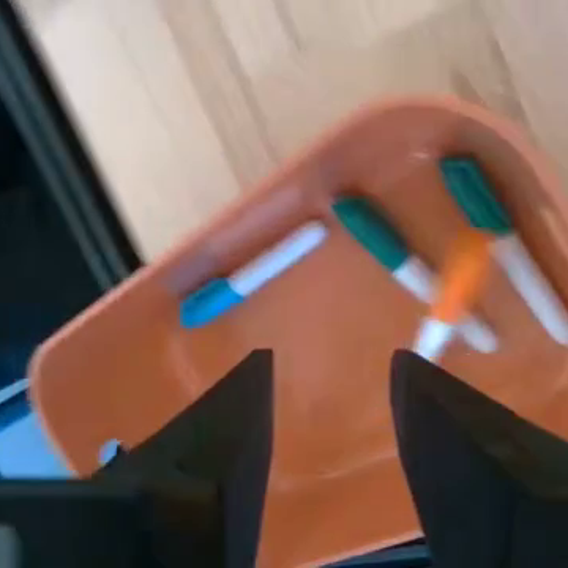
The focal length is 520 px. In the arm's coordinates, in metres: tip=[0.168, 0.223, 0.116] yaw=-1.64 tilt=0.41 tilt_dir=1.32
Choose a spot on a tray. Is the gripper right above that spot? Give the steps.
Tray: pixel (310, 341)
Where the gripper would land: (431, 253)
Error right in the image ≈ -0.053 m
Error up in the image ≈ -0.047 m
Image right, in the arm's axes = (cos(yaw), sin(yaw)) = (cos(-1.64), sin(-1.64)) = (-0.069, -0.998)
Image up, in the arm's axes = (-sin(yaw), cos(yaw)) = (0.998, -0.069)
Move = error right · image right + error up · image up = -0.053 · (-0.069, -0.998) + (-0.047) · (0.998, -0.069) = (-0.043, 0.056) m
Goal = tip + move = (0.168, 0.223) + (-0.043, 0.056) = (0.125, 0.279) m
Distance to move = √((-0.043)² + 0.056²) = 0.071 m
Lined up (within 0.02 m)? 0.071 ≥ 0.02, so no
